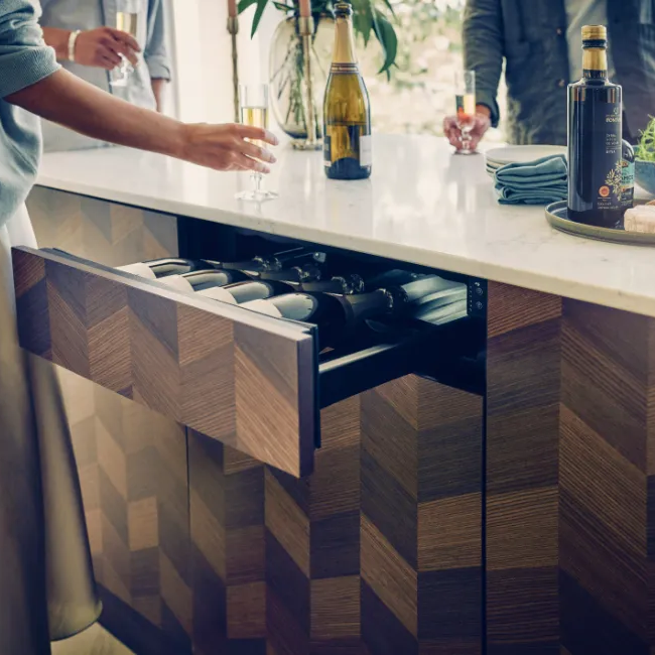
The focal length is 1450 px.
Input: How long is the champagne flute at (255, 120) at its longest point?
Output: approximately 0.21 m
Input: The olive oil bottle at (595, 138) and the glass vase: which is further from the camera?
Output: the glass vase
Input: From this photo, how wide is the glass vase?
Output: approximately 0.13 m
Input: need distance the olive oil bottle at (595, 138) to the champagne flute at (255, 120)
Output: approximately 0.73 m
